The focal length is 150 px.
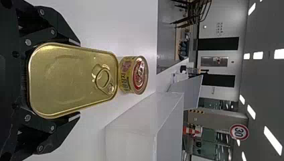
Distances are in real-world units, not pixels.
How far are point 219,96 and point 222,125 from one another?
2.719 metres

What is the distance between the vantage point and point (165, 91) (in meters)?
1.000

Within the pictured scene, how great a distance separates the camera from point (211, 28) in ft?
29.149

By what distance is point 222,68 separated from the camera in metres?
9.115

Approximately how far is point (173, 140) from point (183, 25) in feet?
12.603

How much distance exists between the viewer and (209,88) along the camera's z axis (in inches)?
382.63

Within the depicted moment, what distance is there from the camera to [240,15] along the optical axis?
8178 mm

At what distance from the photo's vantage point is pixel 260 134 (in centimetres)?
508.7

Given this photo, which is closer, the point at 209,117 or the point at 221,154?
the point at 209,117

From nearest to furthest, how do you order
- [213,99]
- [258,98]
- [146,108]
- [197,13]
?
[146,108] → [197,13] → [258,98] → [213,99]

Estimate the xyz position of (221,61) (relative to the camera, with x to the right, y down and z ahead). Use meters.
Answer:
(4.981, -1.171, 9.069)

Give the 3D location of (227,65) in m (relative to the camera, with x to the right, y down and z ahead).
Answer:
(5.336, -0.906, 8.948)

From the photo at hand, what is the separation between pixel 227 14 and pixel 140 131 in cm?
1036.1

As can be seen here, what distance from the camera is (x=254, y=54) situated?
6426mm

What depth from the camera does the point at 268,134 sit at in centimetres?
440.4

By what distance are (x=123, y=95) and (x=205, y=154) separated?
12470mm

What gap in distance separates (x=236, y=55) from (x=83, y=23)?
10297 mm

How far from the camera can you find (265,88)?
4.927 m

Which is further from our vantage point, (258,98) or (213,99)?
(213,99)

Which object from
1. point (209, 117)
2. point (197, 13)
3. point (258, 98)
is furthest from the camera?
point (209, 117)

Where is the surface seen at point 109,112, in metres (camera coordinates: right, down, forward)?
(-0.061, 0.062, 0.270)

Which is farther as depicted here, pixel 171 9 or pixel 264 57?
pixel 264 57

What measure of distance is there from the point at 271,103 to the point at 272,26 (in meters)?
2.575
